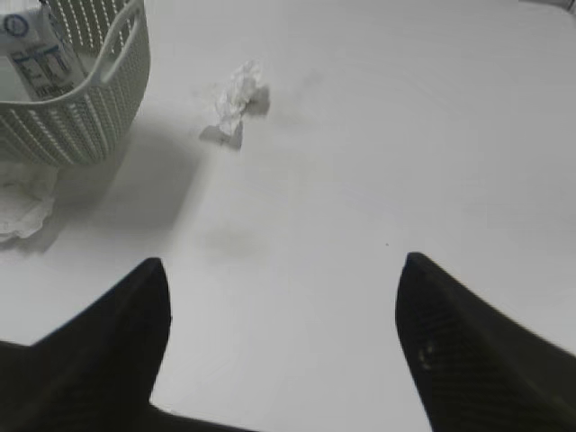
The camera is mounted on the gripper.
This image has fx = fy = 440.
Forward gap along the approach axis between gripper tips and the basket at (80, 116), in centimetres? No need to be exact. 19 centimetres
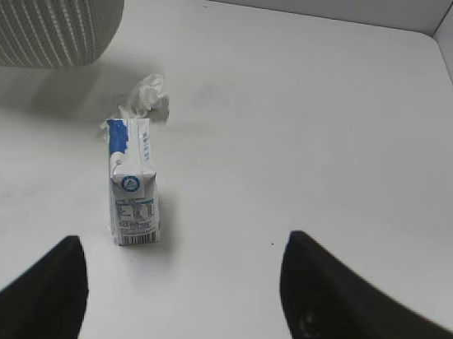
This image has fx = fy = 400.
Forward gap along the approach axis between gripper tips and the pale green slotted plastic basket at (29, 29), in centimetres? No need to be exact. 31 centimetres
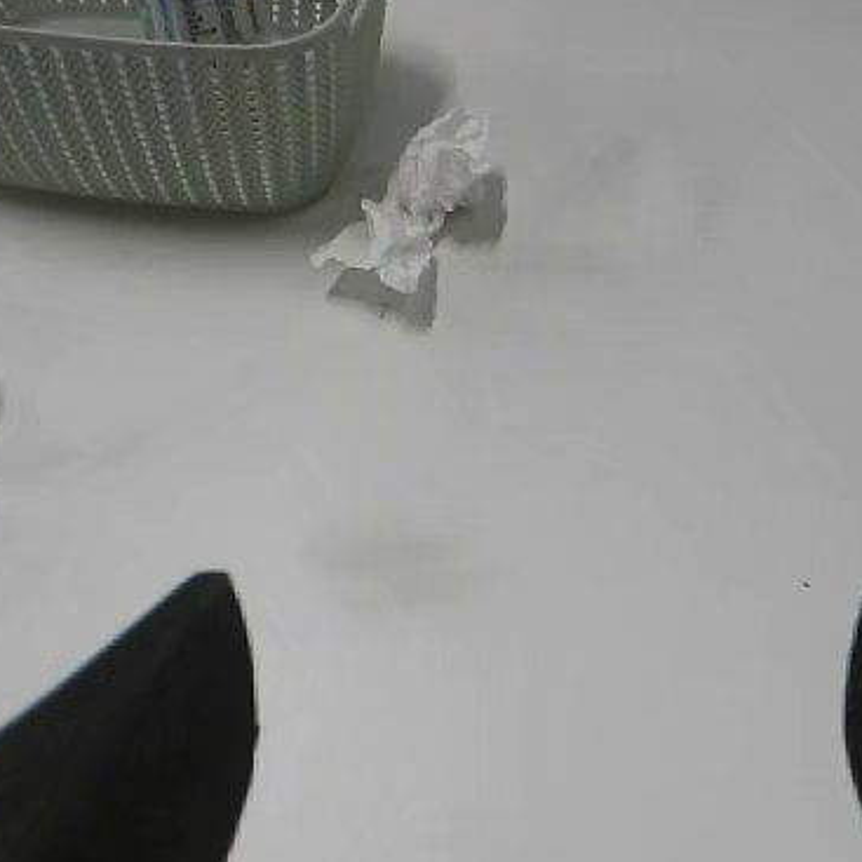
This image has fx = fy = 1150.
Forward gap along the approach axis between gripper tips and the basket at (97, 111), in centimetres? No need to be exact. 33 centimetres
